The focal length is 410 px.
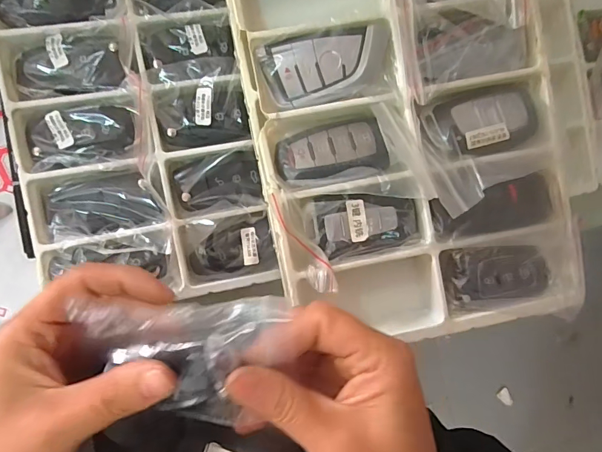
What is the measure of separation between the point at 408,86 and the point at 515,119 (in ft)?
0.221

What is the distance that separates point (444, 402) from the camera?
4.042ft

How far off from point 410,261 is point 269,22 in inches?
6.79

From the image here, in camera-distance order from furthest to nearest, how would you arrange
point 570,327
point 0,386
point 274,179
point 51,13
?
point 570,327, point 51,13, point 274,179, point 0,386

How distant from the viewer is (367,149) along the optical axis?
235 mm

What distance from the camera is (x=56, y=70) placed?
0.263 metres

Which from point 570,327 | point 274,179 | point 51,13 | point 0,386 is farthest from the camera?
point 570,327

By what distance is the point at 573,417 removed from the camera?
1.357 metres

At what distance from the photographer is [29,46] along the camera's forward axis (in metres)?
0.268

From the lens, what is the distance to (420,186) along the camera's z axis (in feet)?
0.755

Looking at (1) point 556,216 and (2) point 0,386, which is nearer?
(2) point 0,386

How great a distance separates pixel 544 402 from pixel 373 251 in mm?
1436

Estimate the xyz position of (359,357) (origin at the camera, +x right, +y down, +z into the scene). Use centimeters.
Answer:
(2.5, 5.5, 17.2)

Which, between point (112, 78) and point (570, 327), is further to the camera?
point (570, 327)

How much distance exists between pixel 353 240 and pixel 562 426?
4.956 ft

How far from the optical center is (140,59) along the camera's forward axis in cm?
27.2

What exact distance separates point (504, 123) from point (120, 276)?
0.734ft

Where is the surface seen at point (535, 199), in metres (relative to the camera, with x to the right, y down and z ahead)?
(0.145, -0.016, 0.253)

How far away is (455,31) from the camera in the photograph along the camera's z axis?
235 mm

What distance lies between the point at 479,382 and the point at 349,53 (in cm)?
130.2

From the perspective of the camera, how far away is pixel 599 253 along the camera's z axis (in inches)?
55.55

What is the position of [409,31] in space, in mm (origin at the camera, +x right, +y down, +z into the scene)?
(61, -110, 232)
